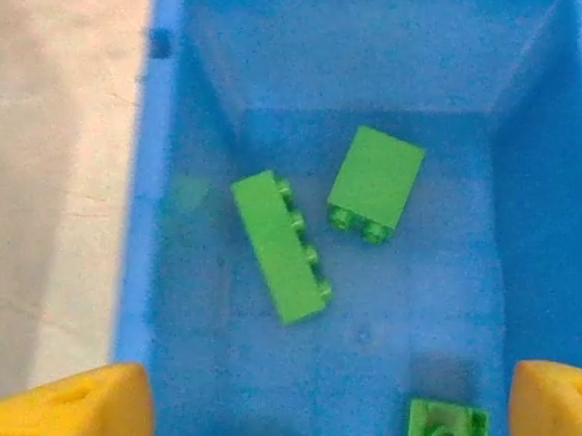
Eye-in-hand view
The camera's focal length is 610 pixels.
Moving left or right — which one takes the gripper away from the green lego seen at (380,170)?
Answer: left
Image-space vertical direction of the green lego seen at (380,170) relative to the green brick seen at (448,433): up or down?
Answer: up
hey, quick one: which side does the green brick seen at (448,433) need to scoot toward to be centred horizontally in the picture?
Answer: left
